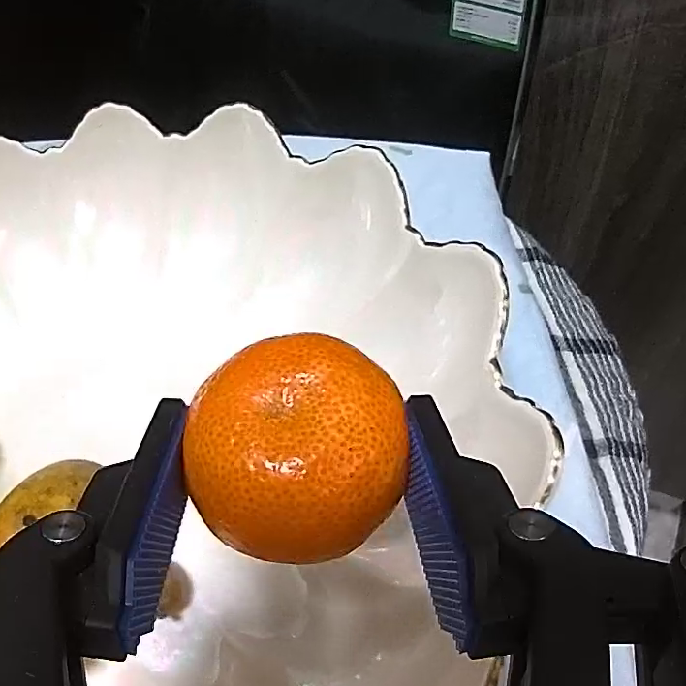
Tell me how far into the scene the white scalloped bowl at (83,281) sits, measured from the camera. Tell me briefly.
25.2 cm, roughly.
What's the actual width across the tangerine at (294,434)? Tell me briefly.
Around 4.0 cm, I'd say.
